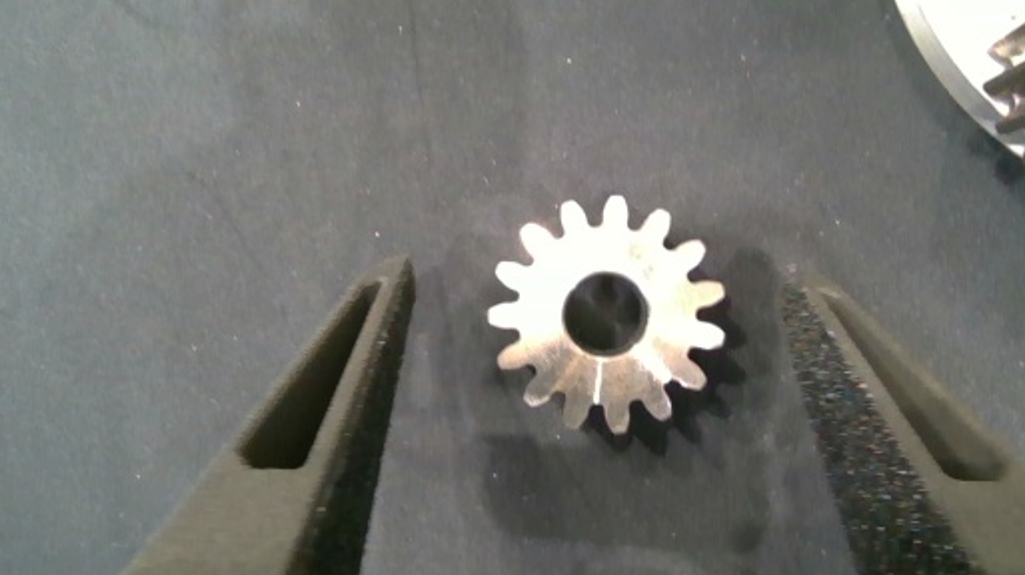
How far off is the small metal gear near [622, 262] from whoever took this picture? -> About 115 mm.
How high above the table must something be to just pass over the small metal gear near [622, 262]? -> About 25 mm.
